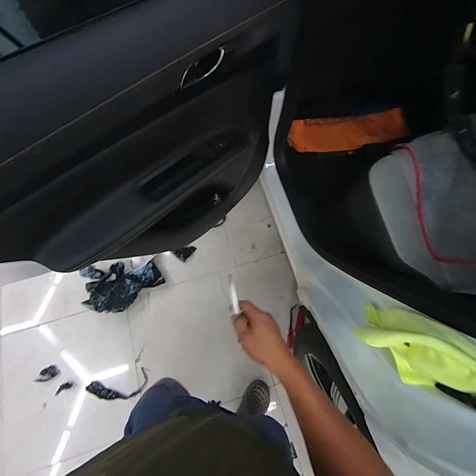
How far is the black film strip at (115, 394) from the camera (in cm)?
133.6
